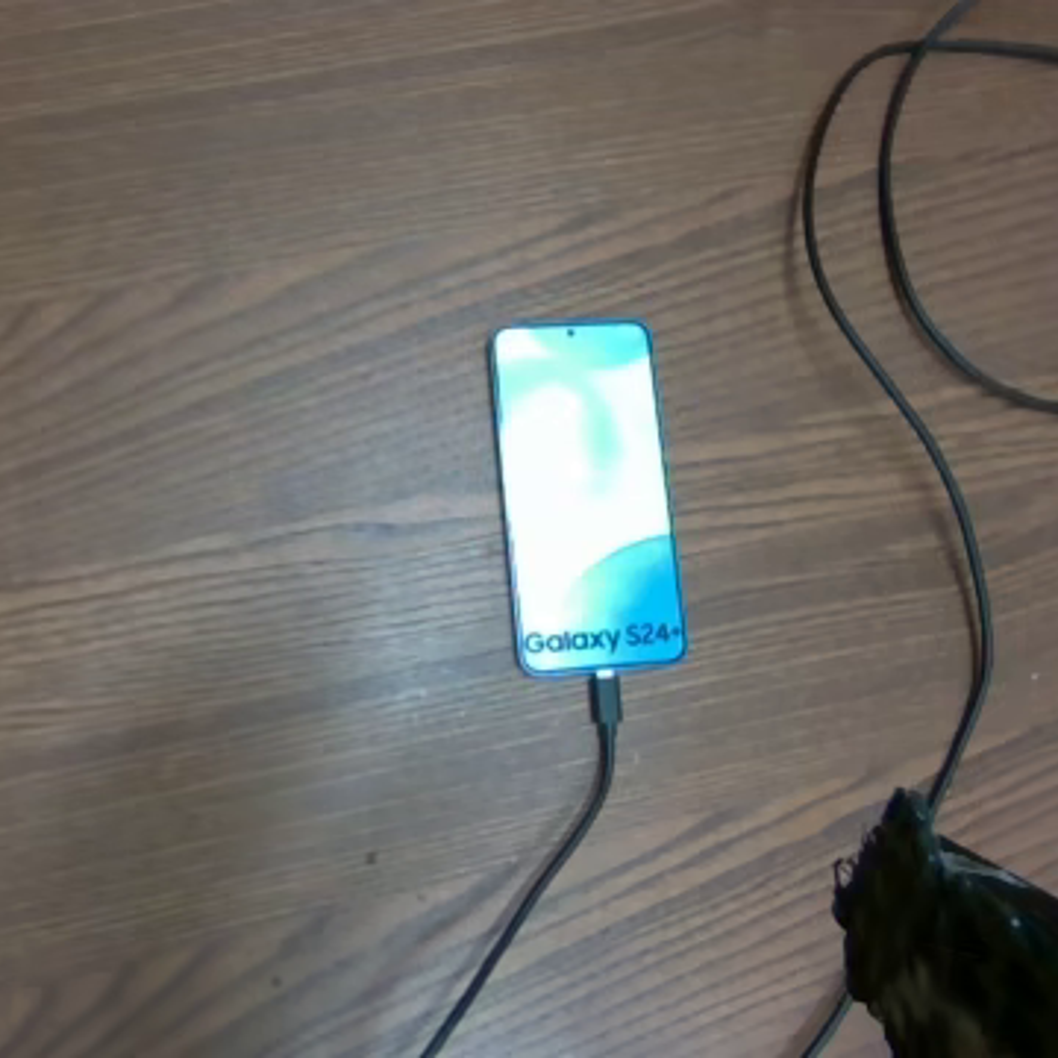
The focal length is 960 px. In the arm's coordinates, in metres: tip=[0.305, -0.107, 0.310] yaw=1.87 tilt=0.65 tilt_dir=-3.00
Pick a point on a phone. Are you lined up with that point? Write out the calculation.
Phone: pixel (586, 498)
Going straight down, the gripper lands at: (328, 743)
Offset right in the picture ≈ 0.112 m
Offset up in the picture ≈ 0.108 m
Picture right, in the arm's axes = (cos(yaw), sin(yaw)) = (cos(1.87), sin(1.87)) = (-0.295, 0.956)
Picture up, in the arm's axes = (-sin(yaw), cos(yaw)) = (-0.956, -0.295)
Move = offset right · picture right + offset up · picture up = 0.112 · (-0.295, 0.956) + 0.108 · (-0.956, -0.295) = (-0.136, 0.075) m
Goal = tip + move = (0.305, -0.107) + (-0.136, 0.075) = (0.169, -0.032) m
Length of the move = √((-0.136)² + 0.075²) = 0.155 m
Lined up (within 0.02 m)? 0.155 ≥ 0.02, so no
